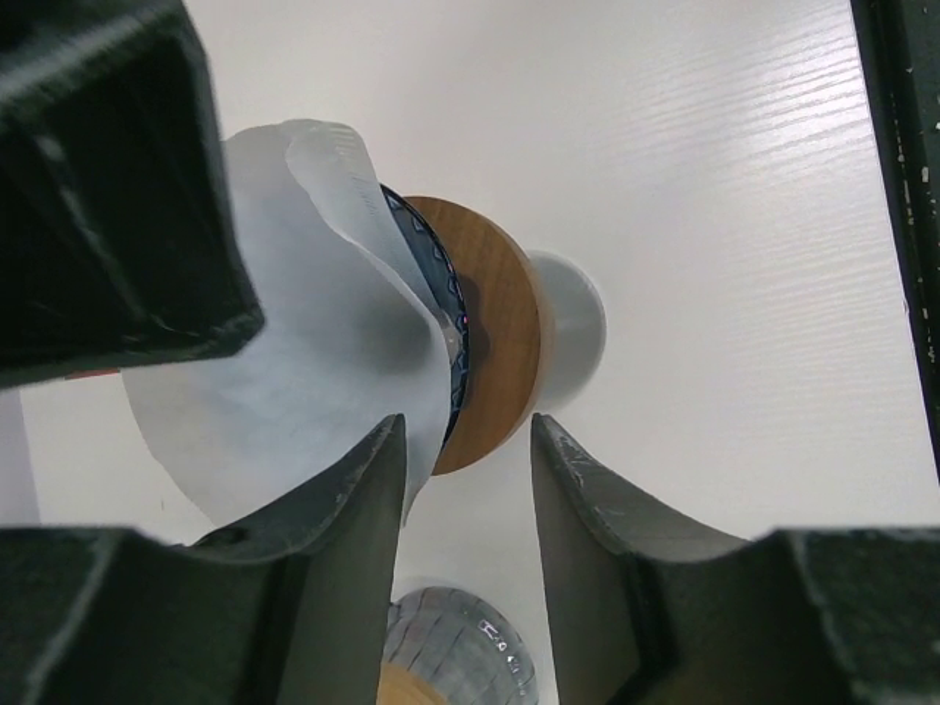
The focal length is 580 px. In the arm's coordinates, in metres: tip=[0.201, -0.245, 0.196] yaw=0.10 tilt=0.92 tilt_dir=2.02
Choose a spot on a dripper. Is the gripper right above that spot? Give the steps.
Dripper: pixel (500, 338)
Spot straight below the gripper: (520, 407)
Gap right in the picture ~ -0.008 m
Gap up in the picture ~ 0.022 m
Picture right, in the arm's axes = (cos(yaw), sin(yaw)) = (cos(0.10), sin(0.10)) = (0.995, 0.100)
Picture up, in the arm's axes = (-sin(yaw), cos(yaw)) = (-0.100, 0.995)
Move = gap right * picture right + gap up * picture up = -0.008 * (0.995, 0.100) + 0.022 * (-0.100, 0.995) = (-0.010, 0.021) m
Goal = tip + move = (0.201, -0.245) + (-0.010, 0.021) = (0.191, -0.224) m
Distance to move = sqrt((-0.010)**2 + 0.021**2) = 0.023 m
Lined up (within 0.02 m)? 0.023 >= 0.02, so no
